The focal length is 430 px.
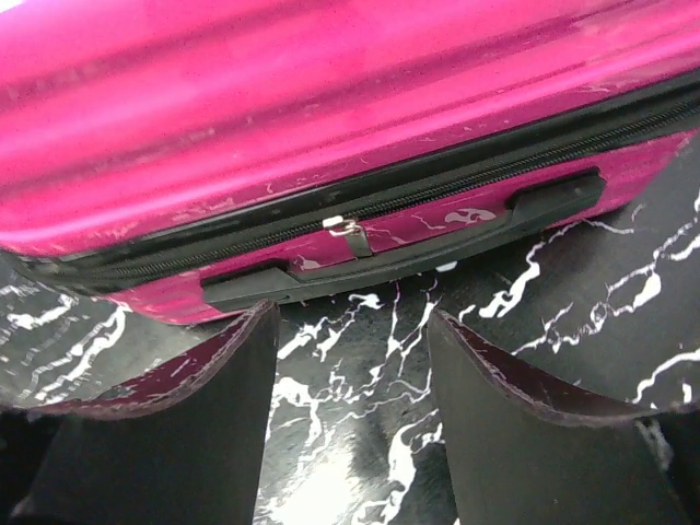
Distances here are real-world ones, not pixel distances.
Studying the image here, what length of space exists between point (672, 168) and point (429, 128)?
0.790 feet

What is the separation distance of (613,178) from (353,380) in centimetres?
19.1

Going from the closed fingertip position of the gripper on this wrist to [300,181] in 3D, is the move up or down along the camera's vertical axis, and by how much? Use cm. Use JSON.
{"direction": "up", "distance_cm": 5.3}

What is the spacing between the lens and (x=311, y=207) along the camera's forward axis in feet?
0.584

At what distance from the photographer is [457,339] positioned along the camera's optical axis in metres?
0.113

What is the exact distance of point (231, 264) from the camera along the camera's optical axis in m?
0.215

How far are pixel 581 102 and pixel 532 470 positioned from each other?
15.2 cm

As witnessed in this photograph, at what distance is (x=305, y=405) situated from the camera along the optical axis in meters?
0.274

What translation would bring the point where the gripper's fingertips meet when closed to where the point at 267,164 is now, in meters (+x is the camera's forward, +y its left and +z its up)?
(0.009, 0.030, 0.057)

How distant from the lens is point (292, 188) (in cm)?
16.9

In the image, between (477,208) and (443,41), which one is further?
(477,208)

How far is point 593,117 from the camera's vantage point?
17.2 centimetres

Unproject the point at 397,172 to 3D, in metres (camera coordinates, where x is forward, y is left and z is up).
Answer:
(0.173, -0.017, 0.038)

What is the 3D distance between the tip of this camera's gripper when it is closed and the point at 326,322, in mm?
146

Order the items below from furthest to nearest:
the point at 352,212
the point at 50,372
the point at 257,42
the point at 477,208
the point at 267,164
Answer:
the point at 50,372, the point at 477,208, the point at 352,212, the point at 267,164, the point at 257,42

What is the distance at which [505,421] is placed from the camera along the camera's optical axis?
72 millimetres

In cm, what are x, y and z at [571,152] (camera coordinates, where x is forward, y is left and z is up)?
(18.4, -9.4, 5.0)

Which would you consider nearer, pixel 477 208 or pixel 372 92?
pixel 372 92

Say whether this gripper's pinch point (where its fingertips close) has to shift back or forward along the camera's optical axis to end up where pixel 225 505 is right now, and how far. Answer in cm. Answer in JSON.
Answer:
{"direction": "back", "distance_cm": 5.7}

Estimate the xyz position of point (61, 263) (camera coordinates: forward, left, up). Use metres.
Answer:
(0.183, 0.126, 0.002)

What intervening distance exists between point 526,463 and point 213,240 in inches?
6.14

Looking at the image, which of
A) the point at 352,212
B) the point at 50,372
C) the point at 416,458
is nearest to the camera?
the point at 352,212

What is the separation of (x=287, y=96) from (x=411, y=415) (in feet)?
0.655

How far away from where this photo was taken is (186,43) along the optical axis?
0.405 ft

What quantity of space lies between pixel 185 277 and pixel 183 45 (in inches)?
4.78

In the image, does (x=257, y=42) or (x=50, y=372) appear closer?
(x=257, y=42)

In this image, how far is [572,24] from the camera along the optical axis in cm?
14.3
